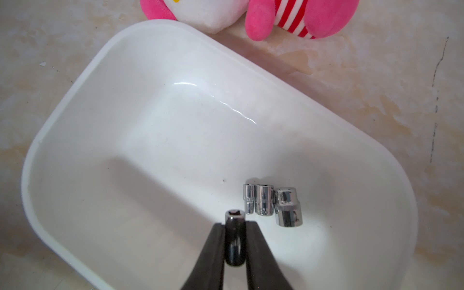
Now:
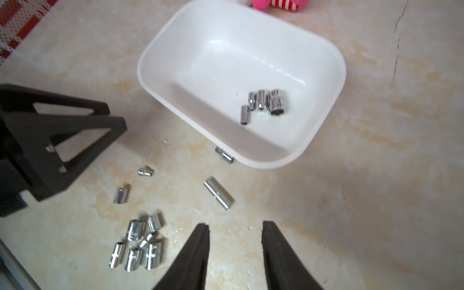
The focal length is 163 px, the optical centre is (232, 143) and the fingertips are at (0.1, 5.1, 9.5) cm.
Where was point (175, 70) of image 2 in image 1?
[117, 135]
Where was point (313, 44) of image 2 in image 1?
[361, 147]
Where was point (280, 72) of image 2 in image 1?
[294, 152]
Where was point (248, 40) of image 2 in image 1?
[241, 97]
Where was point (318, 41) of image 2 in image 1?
[370, 145]
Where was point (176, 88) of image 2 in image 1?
[122, 165]
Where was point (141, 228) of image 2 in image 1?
out of view
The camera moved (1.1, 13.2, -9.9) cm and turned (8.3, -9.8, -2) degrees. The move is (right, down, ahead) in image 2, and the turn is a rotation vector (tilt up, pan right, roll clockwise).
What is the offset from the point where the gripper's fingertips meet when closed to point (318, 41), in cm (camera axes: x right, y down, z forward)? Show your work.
Same point in image 1: (370, 145)
Lens distortion: small
Without the rotation = (370, 145) rotated by (-8.3, 9.8, 2) degrees = (429, 178)
Disparity in y = 178 - 41 = 137 px
Pixels from centre = 178 - 143 = 35 px
Depth = (focal length × move down - pixels from centre × move ahead) / disparity = (163 × 13.2 - 35 × (-9.9)) / 137 = (2151.6 - (-346.5)) / 137 = 2498.1 / 137 = 18.2 cm
Right of the camera ≈ 9.6 cm
Down from the camera ≈ -10.6 cm
From the fingertips = (right, down, depth) - fingertips = (9.6, -10.6, 18.2) - (0.1, 5.1, 9.5) = (9.5, -15.7, 8.7) cm
Between the fingers? no
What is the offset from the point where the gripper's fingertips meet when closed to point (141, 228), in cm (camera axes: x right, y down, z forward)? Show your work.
Same point in image 1: out of view, so can't triangulate
Depth ≈ 21.8 cm
Right of the camera ≈ -12.2 cm
Down from the camera ≈ 10.7 cm
From the fingertips = (right, down, depth) - fingertips = (-12.2, 10.7, 21.8) - (0.1, 5.1, 9.5) = (-12.3, 5.6, 12.3) cm
Between the fingers? no
